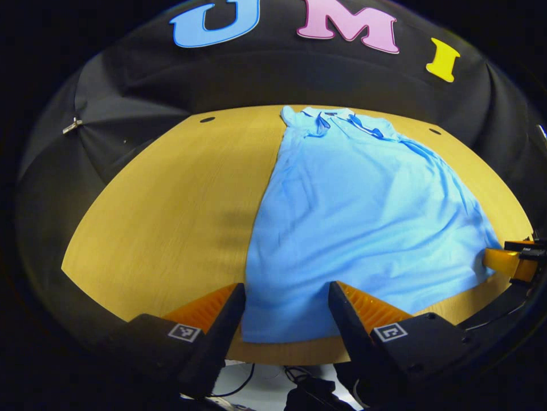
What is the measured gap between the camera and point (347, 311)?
9.2 cm

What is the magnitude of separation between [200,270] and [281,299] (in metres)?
0.085

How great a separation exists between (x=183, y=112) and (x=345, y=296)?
0.817m

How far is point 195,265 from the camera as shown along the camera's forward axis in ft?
0.546

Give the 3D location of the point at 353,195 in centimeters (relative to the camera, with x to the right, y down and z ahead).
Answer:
(9.9, -1.5, 21.4)

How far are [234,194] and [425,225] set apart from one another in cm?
24.7

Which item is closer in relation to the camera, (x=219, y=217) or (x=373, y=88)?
(x=219, y=217)

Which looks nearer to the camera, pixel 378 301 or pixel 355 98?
pixel 378 301

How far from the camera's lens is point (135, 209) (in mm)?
238

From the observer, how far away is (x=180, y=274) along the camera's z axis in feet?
0.522

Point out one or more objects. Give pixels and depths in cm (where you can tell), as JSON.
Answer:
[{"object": "light wooden desk", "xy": [174, 194], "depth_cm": 25.1}, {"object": "small pale clip", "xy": [74, 125]}]

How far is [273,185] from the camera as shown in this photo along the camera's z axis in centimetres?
23.6

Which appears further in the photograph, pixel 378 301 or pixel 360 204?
pixel 360 204

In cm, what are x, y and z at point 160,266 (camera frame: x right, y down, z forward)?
(-12.7, 7.4, 16.5)

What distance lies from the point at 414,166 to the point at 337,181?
168mm

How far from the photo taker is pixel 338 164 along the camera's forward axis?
268 mm

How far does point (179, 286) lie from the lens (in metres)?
0.149

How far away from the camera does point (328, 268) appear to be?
152 mm
